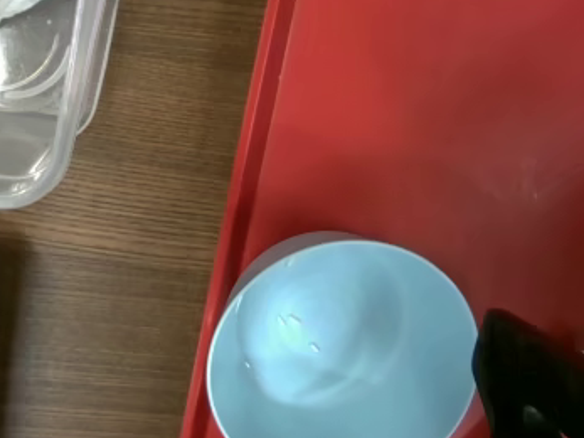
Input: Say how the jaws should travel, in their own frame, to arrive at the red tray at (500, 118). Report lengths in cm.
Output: right: 14.0 cm, down: 3.3 cm and forward: 17.4 cm
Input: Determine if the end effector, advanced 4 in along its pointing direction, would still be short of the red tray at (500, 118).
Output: yes
